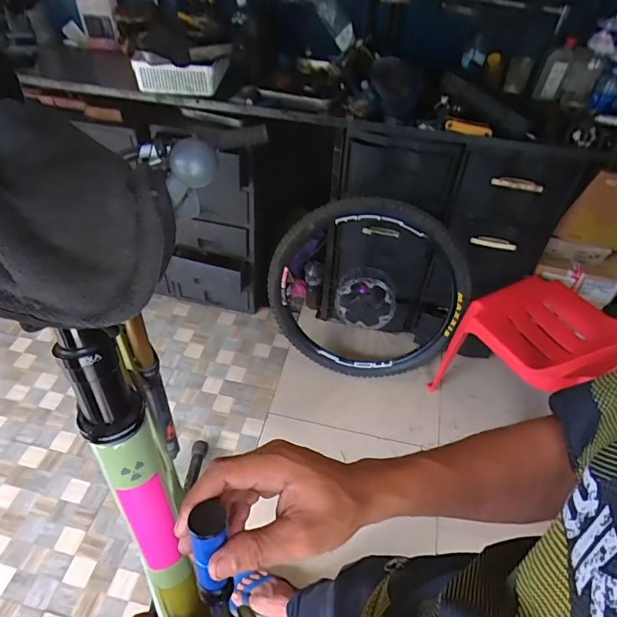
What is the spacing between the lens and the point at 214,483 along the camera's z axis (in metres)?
0.30

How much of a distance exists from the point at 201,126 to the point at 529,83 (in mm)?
1056

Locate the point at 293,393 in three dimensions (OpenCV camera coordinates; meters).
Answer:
(-0.053, 0.310, 1.615)

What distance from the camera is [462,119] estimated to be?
4.056 feet

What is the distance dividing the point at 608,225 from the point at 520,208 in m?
0.29

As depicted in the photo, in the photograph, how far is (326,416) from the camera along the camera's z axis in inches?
60.31

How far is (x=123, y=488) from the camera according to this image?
0.33 metres

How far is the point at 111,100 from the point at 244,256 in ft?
2.15

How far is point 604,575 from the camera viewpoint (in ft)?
0.72

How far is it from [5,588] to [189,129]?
1.41 m

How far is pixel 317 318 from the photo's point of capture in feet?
5.93

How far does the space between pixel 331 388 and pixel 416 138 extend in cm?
88.8

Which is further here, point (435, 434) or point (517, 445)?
point (435, 434)

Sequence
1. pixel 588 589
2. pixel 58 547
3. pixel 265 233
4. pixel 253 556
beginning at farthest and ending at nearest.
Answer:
pixel 265 233 → pixel 58 547 → pixel 253 556 → pixel 588 589

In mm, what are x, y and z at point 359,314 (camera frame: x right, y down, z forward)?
(171, 22, 1495)

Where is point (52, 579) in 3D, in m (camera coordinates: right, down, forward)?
(-0.678, 0.719, 1.182)

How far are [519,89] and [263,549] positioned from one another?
61.70 inches

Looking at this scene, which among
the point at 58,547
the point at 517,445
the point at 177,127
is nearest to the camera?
the point at 517,445

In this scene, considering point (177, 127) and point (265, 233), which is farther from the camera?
point (265, 233)

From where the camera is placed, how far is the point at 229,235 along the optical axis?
5.315 feet

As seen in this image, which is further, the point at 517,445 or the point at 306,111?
the point at 306,111

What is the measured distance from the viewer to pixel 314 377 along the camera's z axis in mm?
1672

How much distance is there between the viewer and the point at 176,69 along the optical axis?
1189 mm
